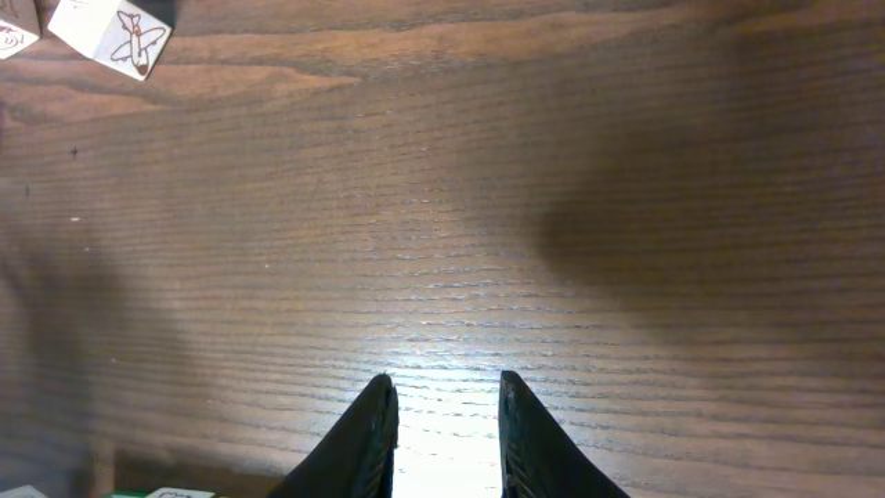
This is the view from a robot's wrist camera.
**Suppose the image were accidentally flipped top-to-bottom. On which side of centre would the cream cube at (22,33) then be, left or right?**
left

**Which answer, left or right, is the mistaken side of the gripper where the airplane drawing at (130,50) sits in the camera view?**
right

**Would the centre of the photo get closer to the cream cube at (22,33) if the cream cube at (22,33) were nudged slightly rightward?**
yes

